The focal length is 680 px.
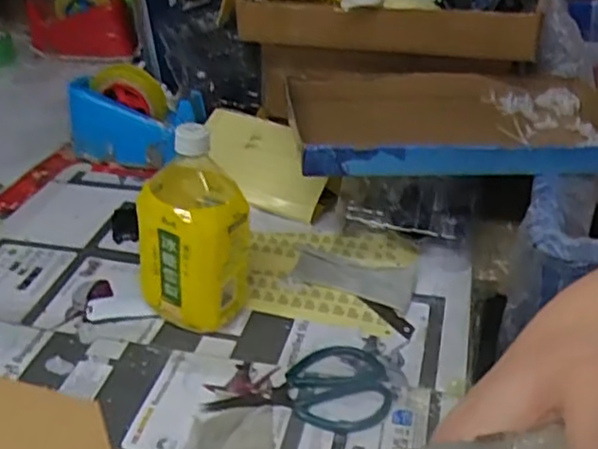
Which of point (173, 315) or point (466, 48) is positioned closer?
point (173, 315)

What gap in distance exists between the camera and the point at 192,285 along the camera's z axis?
62.8 centimetres

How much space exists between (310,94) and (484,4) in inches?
9.39

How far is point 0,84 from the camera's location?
1332 millimetres

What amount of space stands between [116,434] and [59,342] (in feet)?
0.47

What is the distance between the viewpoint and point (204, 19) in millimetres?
990

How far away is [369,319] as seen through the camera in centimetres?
68.5

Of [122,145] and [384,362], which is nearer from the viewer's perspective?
[384,362]

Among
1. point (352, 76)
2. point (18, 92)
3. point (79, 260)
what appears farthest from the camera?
point (18, 92)

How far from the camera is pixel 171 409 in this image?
23.26 inches

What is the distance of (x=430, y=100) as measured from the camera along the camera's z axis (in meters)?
0.84

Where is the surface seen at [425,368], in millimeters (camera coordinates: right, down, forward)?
(115, 131, 619)

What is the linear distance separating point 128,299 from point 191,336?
9.2 centimetres

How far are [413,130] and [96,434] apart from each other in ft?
2.28

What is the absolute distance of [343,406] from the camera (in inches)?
23.01

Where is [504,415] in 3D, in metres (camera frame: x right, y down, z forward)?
(0.070, 0.065, 0.230)

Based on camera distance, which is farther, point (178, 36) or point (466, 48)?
point (178, 36)

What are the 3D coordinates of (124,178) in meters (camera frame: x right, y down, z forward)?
(-0.247, -0.066, 0.960)

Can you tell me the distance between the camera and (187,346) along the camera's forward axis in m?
0.66

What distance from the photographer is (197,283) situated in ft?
2.06

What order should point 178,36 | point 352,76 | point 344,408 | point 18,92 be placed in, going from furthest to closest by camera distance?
point 18,92, point 178,36, point 352,76, point 344,408

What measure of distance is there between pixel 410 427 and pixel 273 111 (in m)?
0.57

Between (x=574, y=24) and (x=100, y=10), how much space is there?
879mm
